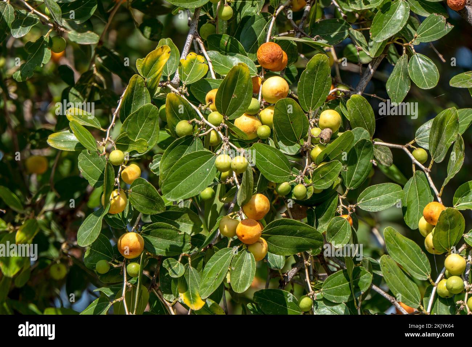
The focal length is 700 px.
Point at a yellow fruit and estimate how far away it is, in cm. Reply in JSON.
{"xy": [248, 125], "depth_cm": 50.7}
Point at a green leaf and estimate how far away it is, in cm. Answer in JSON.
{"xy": [291, 237], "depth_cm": 49.5}
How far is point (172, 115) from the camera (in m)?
0.504
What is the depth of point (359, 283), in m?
0.523
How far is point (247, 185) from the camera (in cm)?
47.0
